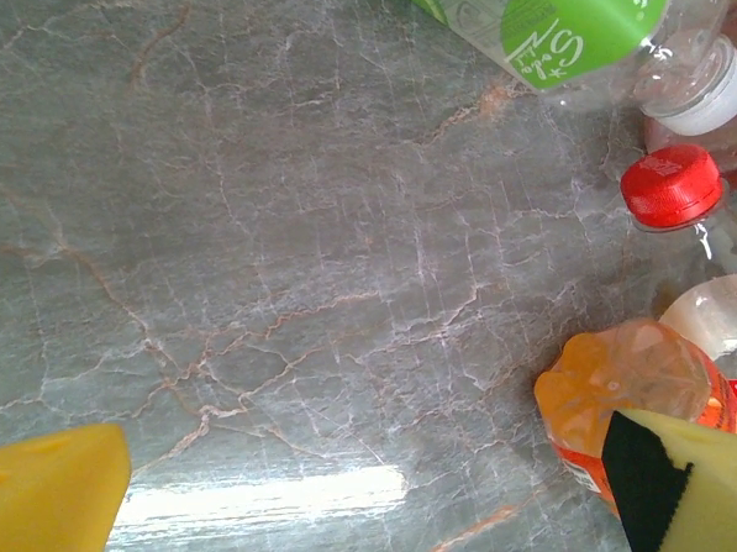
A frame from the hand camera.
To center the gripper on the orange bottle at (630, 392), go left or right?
right
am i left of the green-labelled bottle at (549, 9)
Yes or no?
Yes
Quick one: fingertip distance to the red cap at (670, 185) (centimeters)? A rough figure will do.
14
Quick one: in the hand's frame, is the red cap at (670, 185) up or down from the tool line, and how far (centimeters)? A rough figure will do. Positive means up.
2
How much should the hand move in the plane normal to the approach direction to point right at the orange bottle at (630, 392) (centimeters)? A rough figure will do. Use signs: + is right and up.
9, -4
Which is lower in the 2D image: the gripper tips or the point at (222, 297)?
The gripper tips
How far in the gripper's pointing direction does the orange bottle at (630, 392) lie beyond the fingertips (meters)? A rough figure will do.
0.06
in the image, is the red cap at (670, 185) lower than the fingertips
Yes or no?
No
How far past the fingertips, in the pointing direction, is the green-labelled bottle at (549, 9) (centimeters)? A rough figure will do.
8
